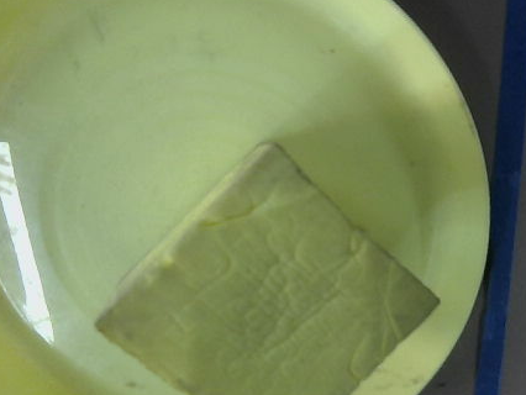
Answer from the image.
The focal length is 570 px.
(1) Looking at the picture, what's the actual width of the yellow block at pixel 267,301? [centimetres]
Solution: 6.5 centimetres
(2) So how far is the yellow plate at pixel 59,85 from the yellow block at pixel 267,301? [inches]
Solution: 3.9 inches
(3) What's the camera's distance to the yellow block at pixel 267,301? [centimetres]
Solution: 15.3 centimetres
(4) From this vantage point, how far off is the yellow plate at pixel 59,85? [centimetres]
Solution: 18.0 centimetres
